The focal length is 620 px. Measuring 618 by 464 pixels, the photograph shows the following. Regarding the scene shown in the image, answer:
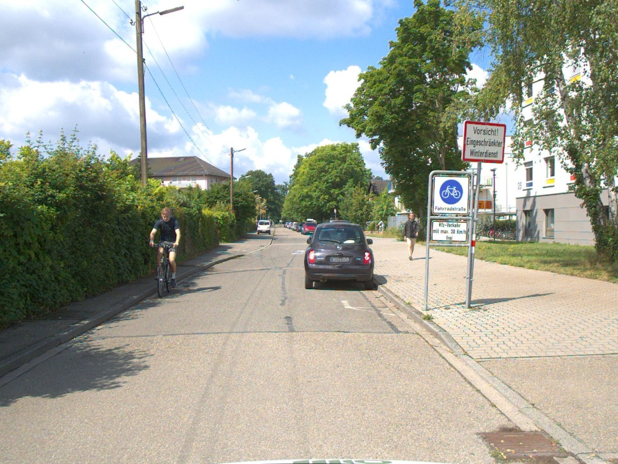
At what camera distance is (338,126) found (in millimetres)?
42420

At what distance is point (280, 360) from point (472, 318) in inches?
139

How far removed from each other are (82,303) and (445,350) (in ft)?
23.5

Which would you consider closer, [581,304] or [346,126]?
[581,304]

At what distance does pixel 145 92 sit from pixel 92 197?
6180 millimetres

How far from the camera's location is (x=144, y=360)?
22.9ft

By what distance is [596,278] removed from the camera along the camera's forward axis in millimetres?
13599

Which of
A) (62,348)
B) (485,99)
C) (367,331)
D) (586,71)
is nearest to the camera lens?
(62,348)

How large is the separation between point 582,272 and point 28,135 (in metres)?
12.5

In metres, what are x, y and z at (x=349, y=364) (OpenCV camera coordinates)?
(0.43, 1.34, 6.66)

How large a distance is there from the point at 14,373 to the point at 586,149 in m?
11.0

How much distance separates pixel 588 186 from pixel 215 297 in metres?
11.5

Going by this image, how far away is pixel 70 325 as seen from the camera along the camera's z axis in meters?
9.10

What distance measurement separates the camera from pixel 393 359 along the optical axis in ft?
22.8

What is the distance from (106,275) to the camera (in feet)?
44.9

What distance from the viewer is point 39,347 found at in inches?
294

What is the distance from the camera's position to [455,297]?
11419mm

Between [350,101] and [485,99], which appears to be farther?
[350,101]

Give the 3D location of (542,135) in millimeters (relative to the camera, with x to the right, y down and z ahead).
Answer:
(7234, -2839, 19289)

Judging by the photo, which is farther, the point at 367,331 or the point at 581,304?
the point at 581,304

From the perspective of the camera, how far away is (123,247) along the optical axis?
49.5 ft

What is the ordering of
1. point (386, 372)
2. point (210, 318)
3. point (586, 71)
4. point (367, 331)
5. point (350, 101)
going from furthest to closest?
1. point (350, 101)
2. point (586, 71)
3. point (210, 318)
4. point (367, 331)
5. point (386, 372)

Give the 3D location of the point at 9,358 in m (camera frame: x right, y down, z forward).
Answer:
(-3.31, 1.33, 6.89)
